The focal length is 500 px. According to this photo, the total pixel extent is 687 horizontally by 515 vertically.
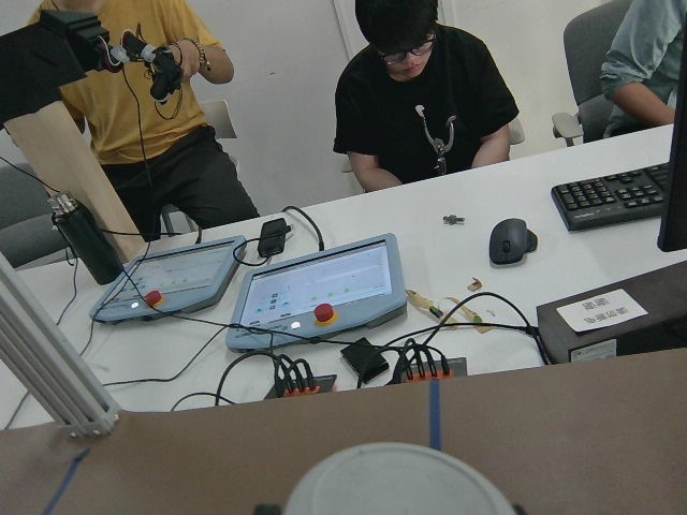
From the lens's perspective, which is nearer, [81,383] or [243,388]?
[81,383]

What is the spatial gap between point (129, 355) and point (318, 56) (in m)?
1.706

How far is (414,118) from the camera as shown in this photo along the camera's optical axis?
1421 mm

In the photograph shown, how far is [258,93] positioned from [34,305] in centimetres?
198.6

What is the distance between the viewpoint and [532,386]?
46.3cm

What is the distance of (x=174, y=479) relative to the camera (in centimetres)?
49.6

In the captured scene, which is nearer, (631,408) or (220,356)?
(631,408)

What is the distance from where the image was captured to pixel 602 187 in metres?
0.858

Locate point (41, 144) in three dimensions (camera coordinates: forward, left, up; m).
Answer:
(1.086, 0.666, 0.245)

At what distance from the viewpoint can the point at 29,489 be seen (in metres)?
0.539

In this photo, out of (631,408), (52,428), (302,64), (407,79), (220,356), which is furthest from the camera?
(302,64)

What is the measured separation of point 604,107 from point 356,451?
1.611 meters

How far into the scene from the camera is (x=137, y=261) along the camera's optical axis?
1148mm

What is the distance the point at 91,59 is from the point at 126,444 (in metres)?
0.798

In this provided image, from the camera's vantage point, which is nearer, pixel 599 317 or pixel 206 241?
pixel 599 317

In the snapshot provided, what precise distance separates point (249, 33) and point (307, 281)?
5.524 ft

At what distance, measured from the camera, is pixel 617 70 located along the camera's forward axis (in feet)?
4.085

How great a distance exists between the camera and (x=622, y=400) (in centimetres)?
42.5

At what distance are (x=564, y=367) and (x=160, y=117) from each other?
1.421 meters

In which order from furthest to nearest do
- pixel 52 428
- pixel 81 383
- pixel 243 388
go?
pixel 243 388 → pixel 52 428 → pixel 81 383

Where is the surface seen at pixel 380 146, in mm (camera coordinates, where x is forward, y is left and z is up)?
(1487, -107, 328)

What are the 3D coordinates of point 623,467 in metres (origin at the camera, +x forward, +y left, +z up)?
(0.379, -0.213, -0.162)

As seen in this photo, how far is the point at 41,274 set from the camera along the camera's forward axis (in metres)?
1.347
